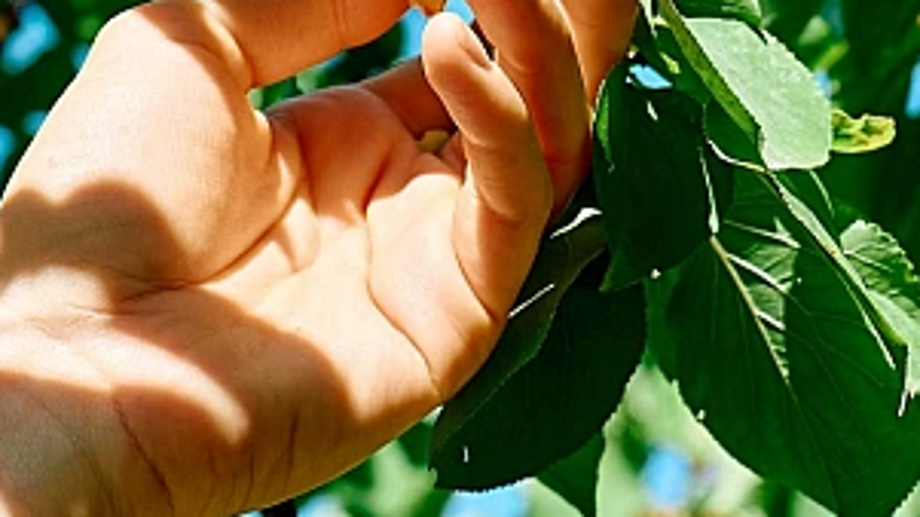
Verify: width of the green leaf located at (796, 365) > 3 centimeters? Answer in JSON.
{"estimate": true}

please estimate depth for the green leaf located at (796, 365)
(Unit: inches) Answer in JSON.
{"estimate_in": 24.2}

